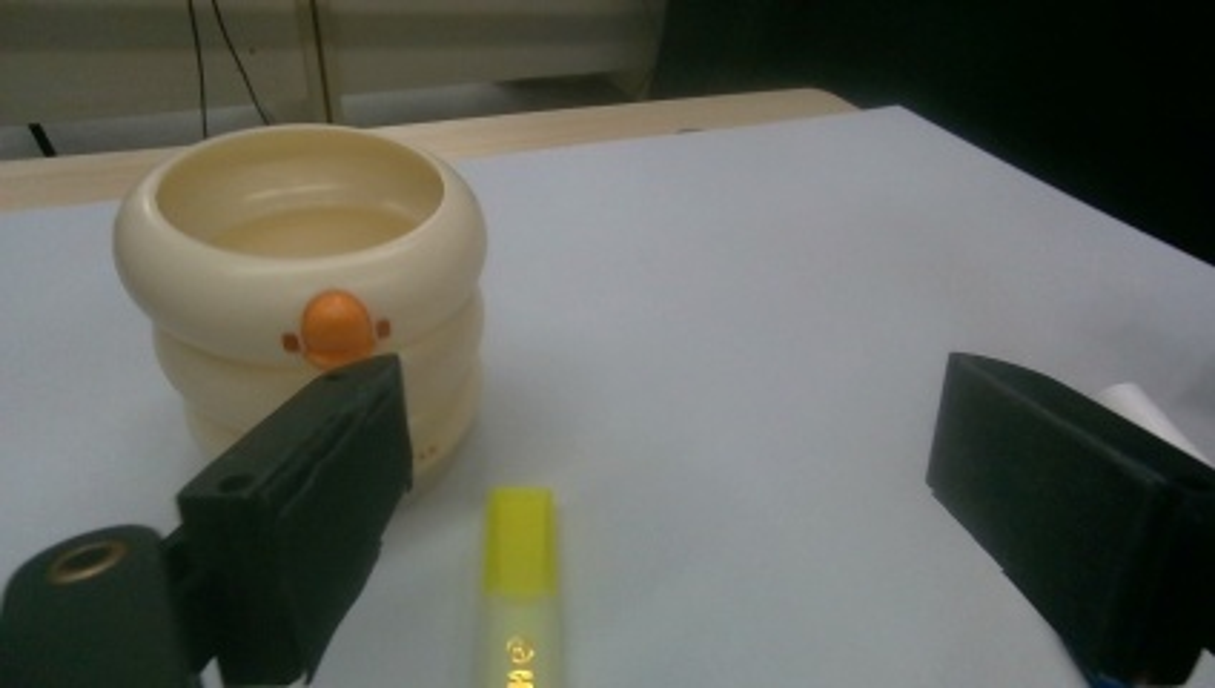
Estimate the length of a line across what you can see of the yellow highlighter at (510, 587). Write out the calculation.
Physical size ≈ 2.4 cm
Edges: (482, 587), (557, 587)
Size in the image = 557 − 482 = 75 px
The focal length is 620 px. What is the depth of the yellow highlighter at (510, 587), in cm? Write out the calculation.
Distance = focal length × physical size ÷ size in the image = 620 × 2.4 ÷ 75 = 19.8 cm
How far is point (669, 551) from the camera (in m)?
0.23
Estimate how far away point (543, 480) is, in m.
0.24
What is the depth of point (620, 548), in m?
0.22
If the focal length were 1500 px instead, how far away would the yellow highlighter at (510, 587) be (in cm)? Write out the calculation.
Distance = focal length × physical size ÷ size in the image = 1500 × 2.4 ÷ 75 = 48.0 cm
